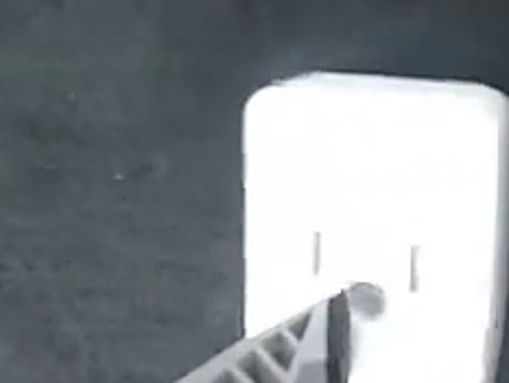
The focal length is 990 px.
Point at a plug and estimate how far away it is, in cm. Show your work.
Pixel: (379, 178)
Edge pixels: (245, 297), (503, 297)
Size in pixels = 503 - 245 = 258 px
Real size ≈ 3.3 cm
Distance from the camera = focal length · real size / size in pixels = 990 · 3.3 / 258 = 12.7 cm
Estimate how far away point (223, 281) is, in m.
0.134
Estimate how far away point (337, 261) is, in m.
0.122
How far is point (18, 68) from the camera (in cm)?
12.9
